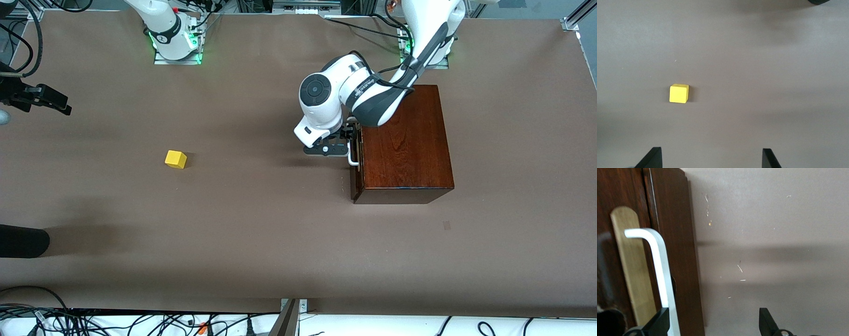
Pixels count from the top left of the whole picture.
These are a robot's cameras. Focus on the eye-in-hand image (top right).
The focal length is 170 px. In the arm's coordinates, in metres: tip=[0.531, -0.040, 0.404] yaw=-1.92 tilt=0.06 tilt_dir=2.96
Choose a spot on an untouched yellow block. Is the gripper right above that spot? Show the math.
Untouched yellow block: at (679, 94)
Going straight down, the gripper lands at: (719, 86)
Offset right in the image ≈ -0.121 m
Offset up in the image ≈ -0.013 m
Image right, in the arm's axes = (cos(yaw), sin(yaw)) = (cos(-1.92), sin(-1.92)) = (-0.342, -0.940)
Image up, in the arm's axes = (-sin(yaw), cos(yaw)) = (0.940, -0.342)
Move = offset right × image right + offset up × image up = -0.121 × (-0.342, -0.940) + (-0.013) × (0.940, -0.342) = (0.029, 0.118) m
New position = tip + move = (0.531, -0.040) + (0.029, 0.118) = (0.560, 0.078) m
Length of the move = √(0.029² + 0.118²) = 0.122 m
Lined up (within 0.02 m)? 0.122 ≥ 0.02, so no
